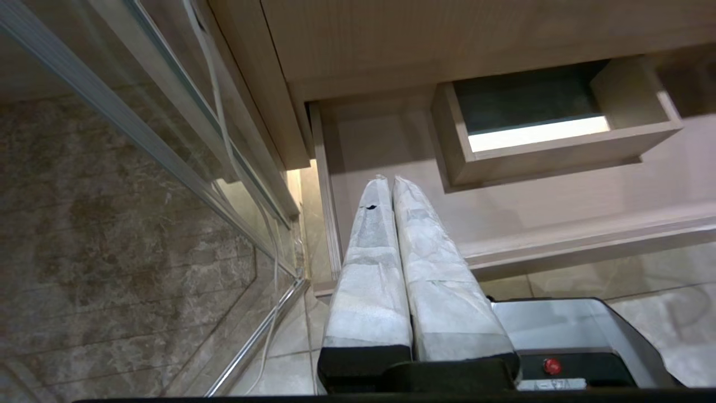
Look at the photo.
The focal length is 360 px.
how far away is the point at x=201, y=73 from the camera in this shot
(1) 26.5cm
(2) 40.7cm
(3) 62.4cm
2
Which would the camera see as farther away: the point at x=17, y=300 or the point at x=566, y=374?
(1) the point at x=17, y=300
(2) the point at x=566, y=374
1
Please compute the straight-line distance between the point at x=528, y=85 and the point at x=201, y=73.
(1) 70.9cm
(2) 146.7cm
1
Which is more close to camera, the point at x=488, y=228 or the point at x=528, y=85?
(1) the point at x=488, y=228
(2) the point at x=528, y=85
1
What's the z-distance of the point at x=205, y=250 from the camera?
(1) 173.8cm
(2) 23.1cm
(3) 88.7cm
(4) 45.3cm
3
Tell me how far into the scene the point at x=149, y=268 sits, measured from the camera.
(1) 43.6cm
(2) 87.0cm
2
